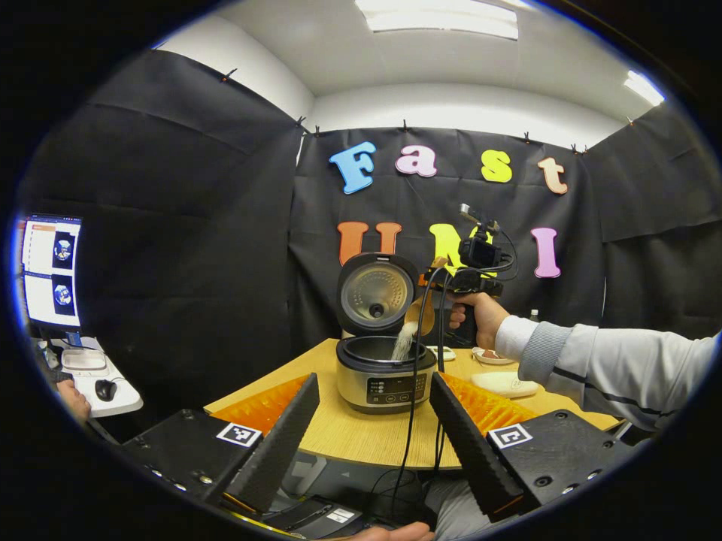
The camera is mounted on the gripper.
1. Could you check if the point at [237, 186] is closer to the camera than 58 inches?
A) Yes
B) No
A
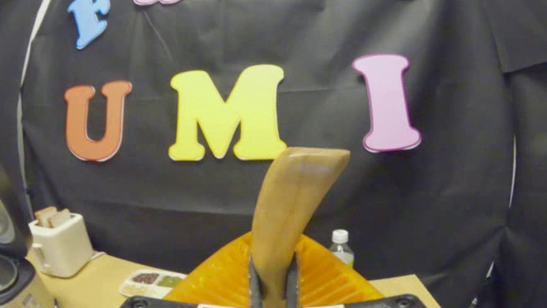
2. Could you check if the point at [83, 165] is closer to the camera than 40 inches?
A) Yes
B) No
A
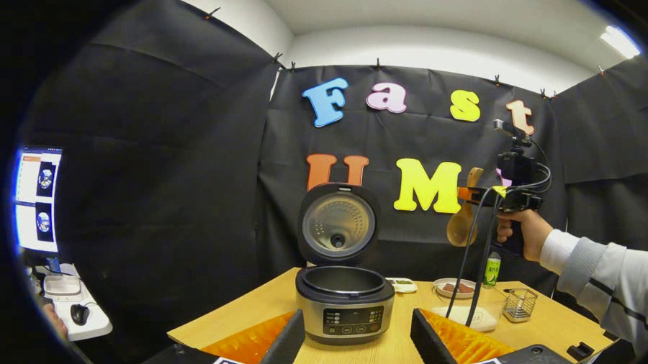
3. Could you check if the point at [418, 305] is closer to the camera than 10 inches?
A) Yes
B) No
B
